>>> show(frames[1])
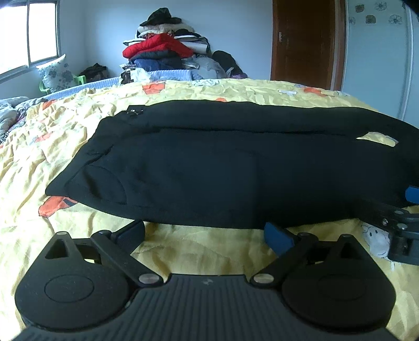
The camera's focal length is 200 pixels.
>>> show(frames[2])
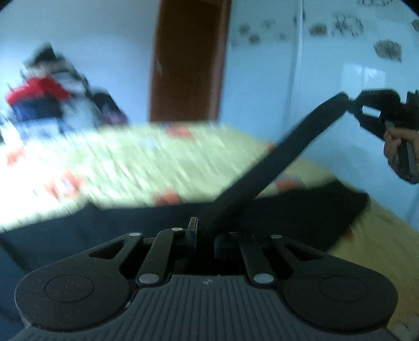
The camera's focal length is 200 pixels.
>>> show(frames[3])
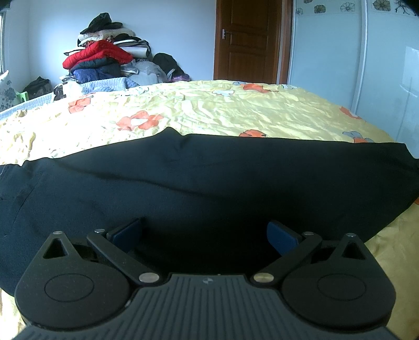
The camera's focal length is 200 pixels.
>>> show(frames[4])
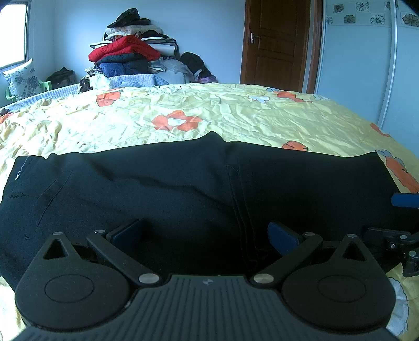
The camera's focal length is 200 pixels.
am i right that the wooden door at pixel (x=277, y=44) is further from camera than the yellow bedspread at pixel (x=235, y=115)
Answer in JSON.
{"value": true}

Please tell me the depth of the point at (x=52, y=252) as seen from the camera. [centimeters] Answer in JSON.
{"value_cm": 7}

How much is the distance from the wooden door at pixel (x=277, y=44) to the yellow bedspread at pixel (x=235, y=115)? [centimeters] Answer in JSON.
{"value_cm": 236}

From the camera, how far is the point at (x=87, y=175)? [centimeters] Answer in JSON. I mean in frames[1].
{"value_cm": 20}

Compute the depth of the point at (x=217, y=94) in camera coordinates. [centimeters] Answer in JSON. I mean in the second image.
{"value_cm": 153}

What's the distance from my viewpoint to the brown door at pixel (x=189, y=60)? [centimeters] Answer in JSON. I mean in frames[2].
{"value_cm": 225}

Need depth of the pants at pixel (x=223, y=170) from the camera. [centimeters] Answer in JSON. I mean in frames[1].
{"value_cm": 20}

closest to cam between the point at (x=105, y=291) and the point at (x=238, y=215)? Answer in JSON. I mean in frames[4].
{"value": "point at (x=105, y=291)"}

